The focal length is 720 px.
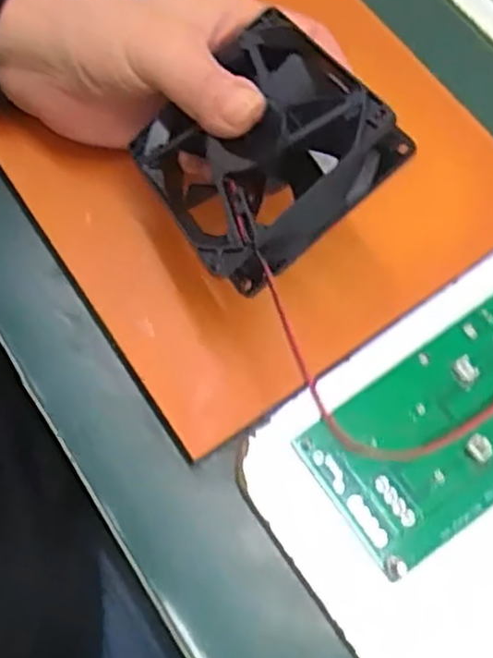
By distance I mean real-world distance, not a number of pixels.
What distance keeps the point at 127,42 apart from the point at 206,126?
47 mm

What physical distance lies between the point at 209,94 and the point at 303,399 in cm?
13.7

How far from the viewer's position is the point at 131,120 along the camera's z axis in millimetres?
283

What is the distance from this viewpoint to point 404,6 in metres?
0.433

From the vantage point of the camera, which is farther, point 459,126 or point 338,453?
point 459,126

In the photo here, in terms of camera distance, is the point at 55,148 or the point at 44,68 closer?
the point at 44,68

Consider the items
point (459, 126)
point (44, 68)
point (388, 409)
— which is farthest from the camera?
point (459, 126)

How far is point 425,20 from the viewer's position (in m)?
0.417

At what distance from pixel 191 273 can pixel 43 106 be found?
0.097 m

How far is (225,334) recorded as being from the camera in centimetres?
31.0

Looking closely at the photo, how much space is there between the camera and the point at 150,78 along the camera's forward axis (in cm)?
26.0

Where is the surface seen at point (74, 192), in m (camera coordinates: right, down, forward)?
(-0.078, -0.062, 0.316)

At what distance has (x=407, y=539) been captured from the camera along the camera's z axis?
0.988ft

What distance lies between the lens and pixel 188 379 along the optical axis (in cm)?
30.4

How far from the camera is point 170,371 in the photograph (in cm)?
30.5

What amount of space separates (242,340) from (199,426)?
40 millimetres

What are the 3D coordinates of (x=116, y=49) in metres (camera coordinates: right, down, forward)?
(-0.049, -0.106, 0.259)

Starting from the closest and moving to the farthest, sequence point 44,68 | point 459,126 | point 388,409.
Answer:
point 44,68
point 388,409
point 459,126

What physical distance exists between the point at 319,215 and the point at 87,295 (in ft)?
0.386

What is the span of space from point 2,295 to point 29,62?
0.358ft

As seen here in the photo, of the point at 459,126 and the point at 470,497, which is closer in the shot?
the point at 470,497

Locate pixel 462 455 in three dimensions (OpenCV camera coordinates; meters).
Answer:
(0.084, 0.049, 0.302)

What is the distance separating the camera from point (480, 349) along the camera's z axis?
1.050 feet
